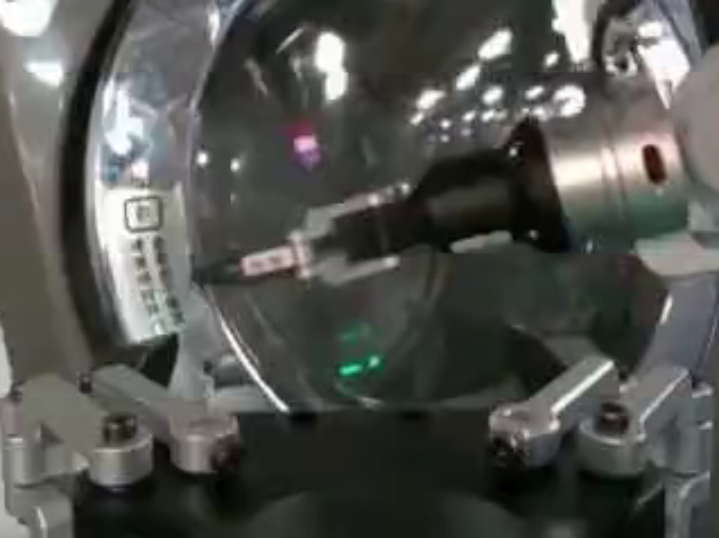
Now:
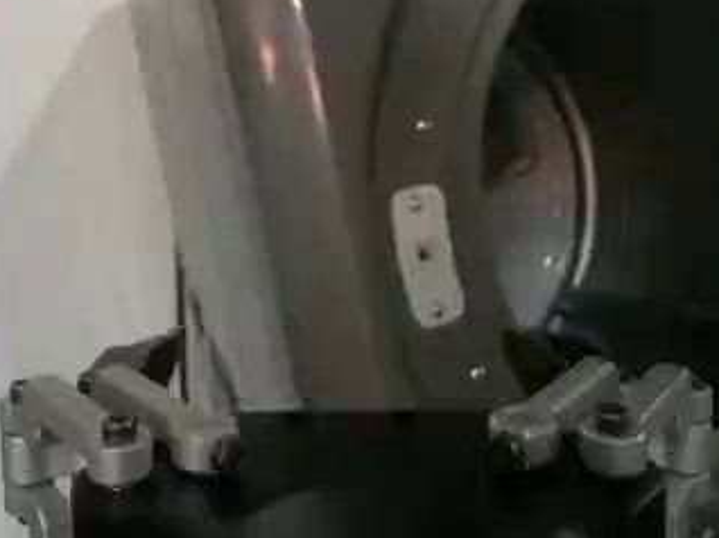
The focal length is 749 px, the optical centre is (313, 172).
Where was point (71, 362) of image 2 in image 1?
out of view
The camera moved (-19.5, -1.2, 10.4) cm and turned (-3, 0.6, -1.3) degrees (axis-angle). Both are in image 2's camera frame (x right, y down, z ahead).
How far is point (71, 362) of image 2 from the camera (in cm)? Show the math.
In image 1: out of view, so can't triangulate
Depth ≈ 82.7 cm
